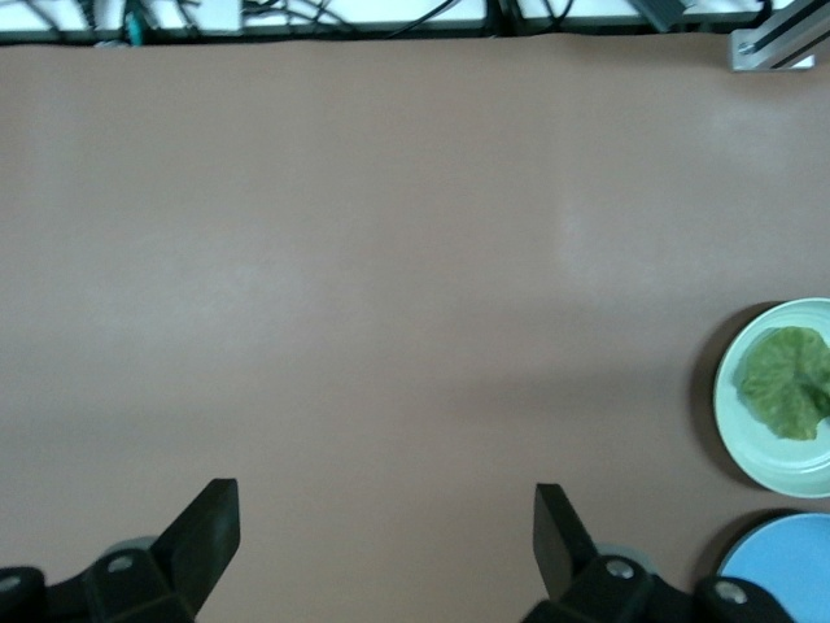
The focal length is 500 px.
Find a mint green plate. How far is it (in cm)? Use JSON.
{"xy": [794, 467], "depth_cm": 50.3}
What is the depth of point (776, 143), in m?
0.512
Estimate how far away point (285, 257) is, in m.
0.493
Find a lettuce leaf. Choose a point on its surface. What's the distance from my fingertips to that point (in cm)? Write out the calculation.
Where the fingertips would meet: at (387, 507), depth ≈ 16.4 cm
Lettuce leaf: at (785, 388), depth ≈ 49.7 cm
Forward = object depth - fingertip depth = 49.7 - 16.4 = 33.3 cm
Right of the fingertips ≈ 37.6 cm
Down from the fingertips ≈ 0.9 cm
Distance = sqrt(forward^2 + right^2 + down^2) = sqrt(33.3^2 + 37.6^2 + 0.9^2) = 50.2 cm
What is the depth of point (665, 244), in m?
0.508
